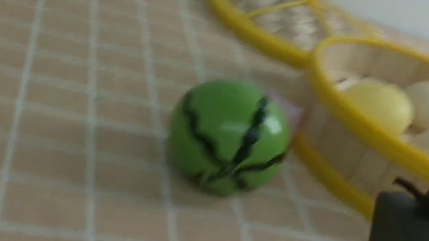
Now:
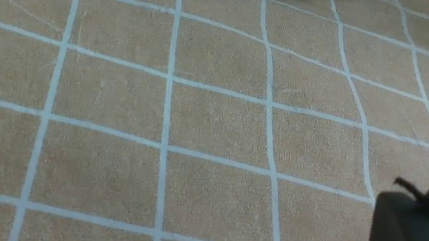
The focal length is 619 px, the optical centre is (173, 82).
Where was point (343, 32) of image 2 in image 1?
[248, 232]
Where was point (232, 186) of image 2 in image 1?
out of view
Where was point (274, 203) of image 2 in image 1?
out of view
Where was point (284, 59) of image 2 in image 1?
out of view
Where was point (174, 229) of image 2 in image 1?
out of view
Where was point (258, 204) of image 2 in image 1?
out of view
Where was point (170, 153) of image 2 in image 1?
out of view
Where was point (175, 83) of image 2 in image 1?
out of view
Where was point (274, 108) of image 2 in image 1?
out of view
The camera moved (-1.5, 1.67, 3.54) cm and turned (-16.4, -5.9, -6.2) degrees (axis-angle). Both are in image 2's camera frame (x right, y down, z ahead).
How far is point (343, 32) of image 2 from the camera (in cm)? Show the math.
In image 1: (248, 232)
Lens distortion: small
Corrected for the turn = (248, 232) rotated by (16.4, 5.9, 6.2) degrees = (304, 64)
Shift in x = 304 − 343 = -39 px
Pixels from centre = 304 − 173 = 131 px
Depth = (focal length × move right − pixels from centre × move ahead) ÷ shift = (619 × (-1.5) − 131 × 3.54) ÷ (-39) = (-928.5 − 463.74) ÷ (-39) = -1392.24 ÷ (-39) = 35.7 cm
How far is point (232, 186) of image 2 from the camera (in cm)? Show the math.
In image 1: out of view, so can't triangulate
Estimated depth ≈ 24.7 cm
